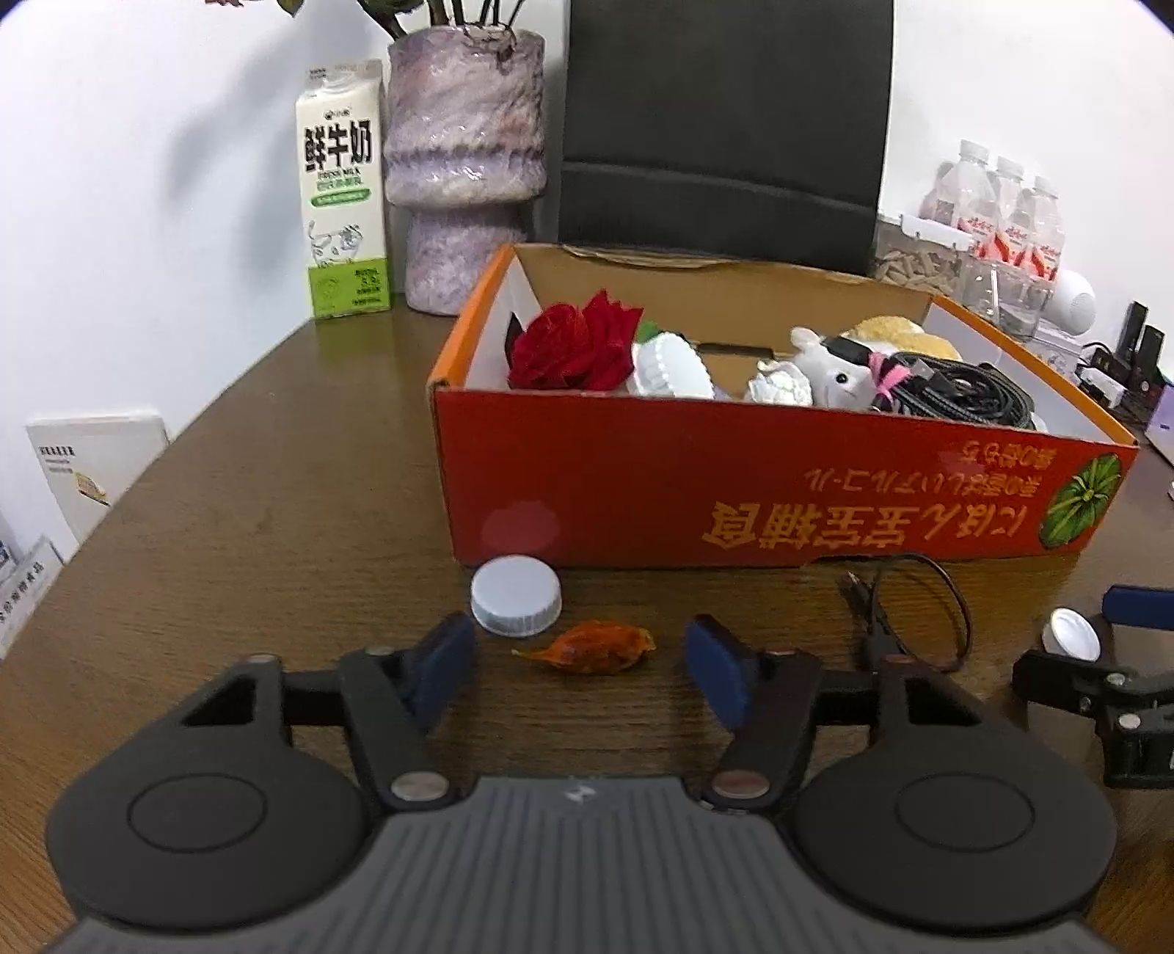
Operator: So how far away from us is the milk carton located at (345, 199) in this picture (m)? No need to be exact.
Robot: 0.38 m
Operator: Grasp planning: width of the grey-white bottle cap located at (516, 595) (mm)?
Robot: 29 mm
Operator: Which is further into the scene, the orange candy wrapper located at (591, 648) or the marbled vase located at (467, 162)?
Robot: the marbled vase
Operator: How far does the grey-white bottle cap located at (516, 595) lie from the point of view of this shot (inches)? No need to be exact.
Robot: 7 in
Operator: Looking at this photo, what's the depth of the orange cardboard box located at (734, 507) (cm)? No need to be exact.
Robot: 17 cm
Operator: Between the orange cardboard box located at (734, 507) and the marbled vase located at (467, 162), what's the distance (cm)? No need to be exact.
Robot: 32 cm
